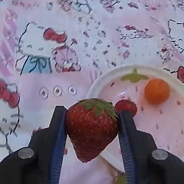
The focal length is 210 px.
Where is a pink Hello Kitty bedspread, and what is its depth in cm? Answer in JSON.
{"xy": [124, 13], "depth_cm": 48.7}
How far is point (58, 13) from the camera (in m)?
0.445
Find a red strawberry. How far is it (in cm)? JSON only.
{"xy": [91, 132], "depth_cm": 10.3}
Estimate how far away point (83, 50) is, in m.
0.385
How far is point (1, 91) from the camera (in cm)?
28.7
